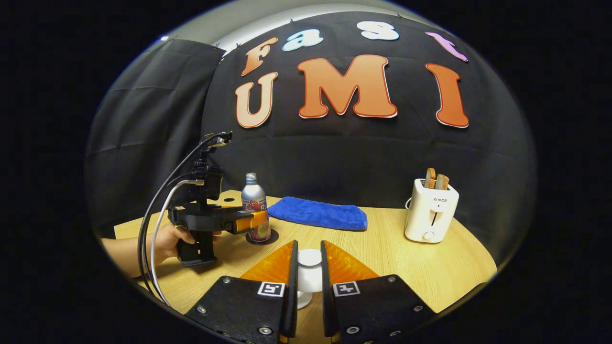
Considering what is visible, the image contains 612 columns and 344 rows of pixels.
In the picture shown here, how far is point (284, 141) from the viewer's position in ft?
2.071

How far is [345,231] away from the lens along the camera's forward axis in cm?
41.2

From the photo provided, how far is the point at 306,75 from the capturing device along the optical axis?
1.714ft

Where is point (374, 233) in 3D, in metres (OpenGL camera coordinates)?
(0.195, -0.190, -0.384)

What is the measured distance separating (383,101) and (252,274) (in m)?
0.580

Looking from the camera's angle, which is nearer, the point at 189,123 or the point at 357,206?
the point at 357,206

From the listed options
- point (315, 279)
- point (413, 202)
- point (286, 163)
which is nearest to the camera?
point (315, 279)

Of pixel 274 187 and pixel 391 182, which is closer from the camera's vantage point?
pixel 391 182

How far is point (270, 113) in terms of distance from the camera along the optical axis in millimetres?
634

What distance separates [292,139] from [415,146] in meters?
0.474

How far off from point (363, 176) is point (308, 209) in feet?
0.794

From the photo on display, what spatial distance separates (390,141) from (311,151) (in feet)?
0.982

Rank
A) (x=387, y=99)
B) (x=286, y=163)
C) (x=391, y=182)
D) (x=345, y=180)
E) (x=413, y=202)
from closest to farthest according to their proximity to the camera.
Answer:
(x=413, y=202), (x=387, y=99), (x=391, y=182), (x=345, y=180), (x=286, y=163)

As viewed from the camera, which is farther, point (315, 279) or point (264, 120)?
point (264, 120)

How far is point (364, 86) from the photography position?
0.432 m

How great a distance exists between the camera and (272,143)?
0.660m

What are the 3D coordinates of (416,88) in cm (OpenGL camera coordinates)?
(37.3, 34.1, -33.7)

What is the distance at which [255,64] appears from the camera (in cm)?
64.1

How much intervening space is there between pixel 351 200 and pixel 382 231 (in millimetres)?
211

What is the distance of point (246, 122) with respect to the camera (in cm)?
70.8

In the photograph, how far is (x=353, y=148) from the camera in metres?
0.518

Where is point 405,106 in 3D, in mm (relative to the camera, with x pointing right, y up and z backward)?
(329, 264, -384)

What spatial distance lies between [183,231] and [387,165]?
59.2 centimetres
